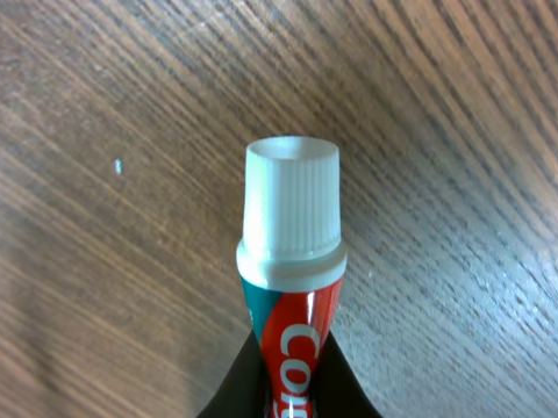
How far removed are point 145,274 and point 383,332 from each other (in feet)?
0.209

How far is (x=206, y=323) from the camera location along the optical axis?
10.3 centimetres

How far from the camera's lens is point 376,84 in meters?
0.072

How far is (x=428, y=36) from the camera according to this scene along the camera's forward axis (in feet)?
0.223

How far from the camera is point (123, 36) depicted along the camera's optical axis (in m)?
0.072

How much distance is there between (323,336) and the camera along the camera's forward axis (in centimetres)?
7.1

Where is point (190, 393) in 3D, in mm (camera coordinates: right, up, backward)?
(-27, -56, -116)

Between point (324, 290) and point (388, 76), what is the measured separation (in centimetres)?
4.2

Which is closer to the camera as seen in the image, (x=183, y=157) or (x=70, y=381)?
(x=183, y=157)

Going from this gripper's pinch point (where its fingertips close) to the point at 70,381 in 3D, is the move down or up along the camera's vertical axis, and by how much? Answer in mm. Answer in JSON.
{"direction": "down", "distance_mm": 19}

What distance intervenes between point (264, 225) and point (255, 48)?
1.34 inches

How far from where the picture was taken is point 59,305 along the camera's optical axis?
0.103 m

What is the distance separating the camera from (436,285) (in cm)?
9.2

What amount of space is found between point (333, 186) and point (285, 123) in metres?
0.020

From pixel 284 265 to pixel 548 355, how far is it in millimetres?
87

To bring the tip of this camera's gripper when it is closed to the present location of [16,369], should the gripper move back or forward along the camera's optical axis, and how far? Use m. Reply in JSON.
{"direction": "forward", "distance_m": 0.021}

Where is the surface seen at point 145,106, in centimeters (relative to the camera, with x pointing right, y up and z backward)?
(-2.7, 2.1, -7.7)

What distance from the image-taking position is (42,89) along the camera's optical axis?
77 mm

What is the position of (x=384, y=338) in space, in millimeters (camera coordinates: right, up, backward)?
(29, -35, -101)

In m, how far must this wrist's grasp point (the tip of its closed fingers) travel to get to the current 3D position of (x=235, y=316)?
0.016

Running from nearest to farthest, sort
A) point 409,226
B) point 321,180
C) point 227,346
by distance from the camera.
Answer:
point 321,180, point 409,226, point 227,346

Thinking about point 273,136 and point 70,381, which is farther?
point 70,381

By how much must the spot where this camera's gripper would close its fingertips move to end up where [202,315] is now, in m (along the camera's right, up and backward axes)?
(-0.023, 0.006, -0.006)

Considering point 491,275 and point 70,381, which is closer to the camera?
point 491,275

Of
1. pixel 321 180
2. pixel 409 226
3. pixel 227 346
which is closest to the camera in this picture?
pixel 321 180

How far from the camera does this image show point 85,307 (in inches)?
4.05

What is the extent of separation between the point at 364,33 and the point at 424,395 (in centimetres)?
10.1
